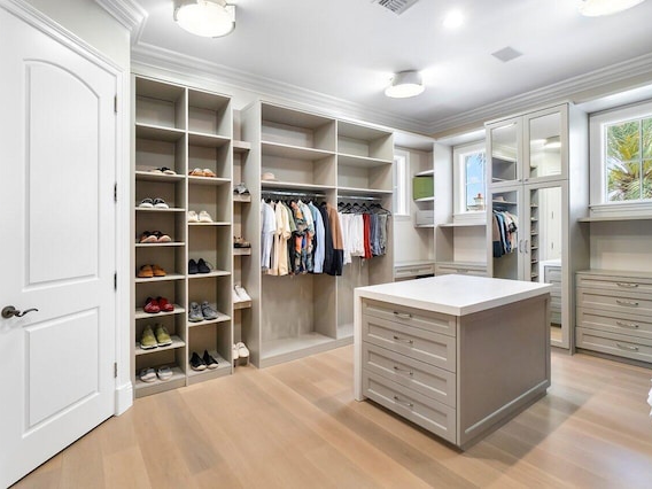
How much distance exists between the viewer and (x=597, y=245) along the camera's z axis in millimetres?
3811

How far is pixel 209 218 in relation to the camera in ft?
9.88

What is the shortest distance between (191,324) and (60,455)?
3.74ft

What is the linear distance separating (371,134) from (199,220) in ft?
7.91

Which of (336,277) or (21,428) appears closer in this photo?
(21,428)

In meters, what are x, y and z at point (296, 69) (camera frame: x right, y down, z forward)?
(-0.30, -1.75, 3.46)

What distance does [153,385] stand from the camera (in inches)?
104

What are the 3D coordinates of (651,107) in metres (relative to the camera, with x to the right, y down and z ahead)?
(3.19, -1.35, 3.47)

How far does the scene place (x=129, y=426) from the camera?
7.19ft

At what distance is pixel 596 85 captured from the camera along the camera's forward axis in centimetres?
370

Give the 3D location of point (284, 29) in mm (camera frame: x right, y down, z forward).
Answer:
(-338, -1718, 2752)

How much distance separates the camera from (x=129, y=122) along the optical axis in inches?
95.5

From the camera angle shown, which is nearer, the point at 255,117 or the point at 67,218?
the point at 67,218

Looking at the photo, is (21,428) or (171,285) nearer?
(21,428)

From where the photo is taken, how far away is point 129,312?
2.45 metres

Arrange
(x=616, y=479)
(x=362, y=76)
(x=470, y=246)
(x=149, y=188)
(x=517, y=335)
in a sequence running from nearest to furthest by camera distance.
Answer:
(x=616, y=479) < (x=517, y=335) < (x=149, y=188) < (x=362, y=76) < (x=470, y=246)

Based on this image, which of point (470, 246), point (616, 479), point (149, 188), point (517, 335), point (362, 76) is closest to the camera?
point (616, 479)

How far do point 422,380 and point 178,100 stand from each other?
2.93 m

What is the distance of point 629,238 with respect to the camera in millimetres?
3604

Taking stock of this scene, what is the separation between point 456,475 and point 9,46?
3.07 m

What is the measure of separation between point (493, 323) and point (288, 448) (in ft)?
4.61

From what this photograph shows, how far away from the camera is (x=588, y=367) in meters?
3.17

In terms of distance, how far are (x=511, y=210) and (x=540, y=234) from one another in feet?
1.34
